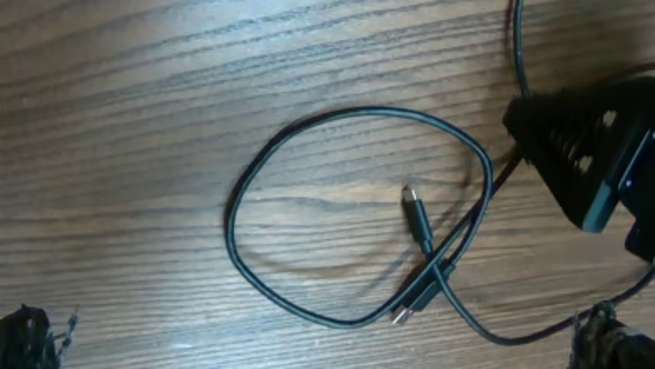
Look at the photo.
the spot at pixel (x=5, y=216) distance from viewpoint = 25 centimetres
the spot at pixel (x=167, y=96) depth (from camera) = 25 centimetres
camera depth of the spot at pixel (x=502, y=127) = 31 centimetres
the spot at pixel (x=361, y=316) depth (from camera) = 32 centimetres
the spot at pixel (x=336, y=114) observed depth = 28 centimetres
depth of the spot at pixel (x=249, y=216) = 28 centimetres
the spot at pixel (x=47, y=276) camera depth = 26 centimetres
